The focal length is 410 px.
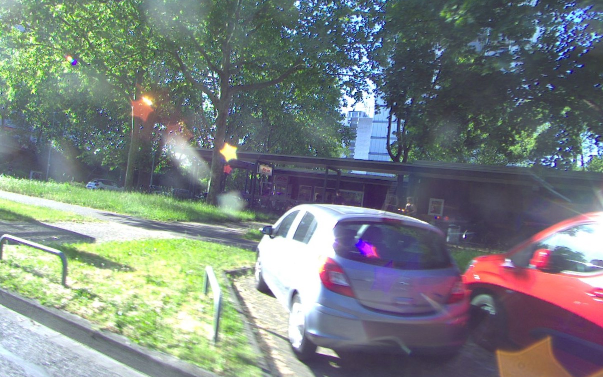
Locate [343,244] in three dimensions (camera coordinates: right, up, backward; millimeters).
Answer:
(381, -498, -3803)

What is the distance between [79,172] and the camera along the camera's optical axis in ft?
175

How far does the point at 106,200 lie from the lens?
16.6 metres

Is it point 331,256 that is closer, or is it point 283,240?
point 331,256

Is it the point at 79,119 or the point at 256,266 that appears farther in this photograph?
the point at 79,119

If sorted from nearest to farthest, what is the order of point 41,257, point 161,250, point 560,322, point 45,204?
1. point 560,322
2. point 41,257
3. point 161,250
4. point 45,204

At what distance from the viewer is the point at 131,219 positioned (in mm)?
13414

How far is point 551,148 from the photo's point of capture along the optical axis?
17.0m

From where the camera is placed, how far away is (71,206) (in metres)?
15.3

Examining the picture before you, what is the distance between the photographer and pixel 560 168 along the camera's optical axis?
16.0 meters

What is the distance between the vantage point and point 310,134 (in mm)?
46313

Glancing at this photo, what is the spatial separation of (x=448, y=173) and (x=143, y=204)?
14301 millimetres

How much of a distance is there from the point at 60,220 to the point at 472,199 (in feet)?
62.5

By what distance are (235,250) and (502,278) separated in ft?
18.6

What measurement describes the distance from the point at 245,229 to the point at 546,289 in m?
11.8

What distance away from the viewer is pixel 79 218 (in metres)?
11.3

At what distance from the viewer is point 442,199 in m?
22.6

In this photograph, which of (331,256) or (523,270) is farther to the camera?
(523,270)

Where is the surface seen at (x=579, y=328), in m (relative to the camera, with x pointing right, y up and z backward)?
(2.56, -1.25, -3.89)

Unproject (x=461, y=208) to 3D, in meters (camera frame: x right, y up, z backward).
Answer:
(8.41, -1.02, -22.13)

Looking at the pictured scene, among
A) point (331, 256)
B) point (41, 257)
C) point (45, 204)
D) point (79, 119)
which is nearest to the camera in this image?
point (331, 256)

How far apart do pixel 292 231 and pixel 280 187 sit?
34.7 m

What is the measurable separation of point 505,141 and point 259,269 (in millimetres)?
13750
